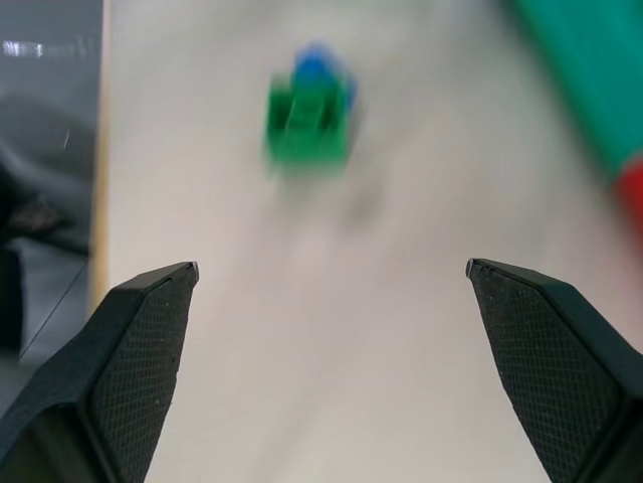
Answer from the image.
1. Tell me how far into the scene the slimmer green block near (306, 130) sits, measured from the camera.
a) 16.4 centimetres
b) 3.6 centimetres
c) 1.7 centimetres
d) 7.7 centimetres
a) 16.4 centimetres
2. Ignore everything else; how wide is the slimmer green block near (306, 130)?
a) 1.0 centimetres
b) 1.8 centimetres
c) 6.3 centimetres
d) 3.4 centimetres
d) 3.4 centimetres
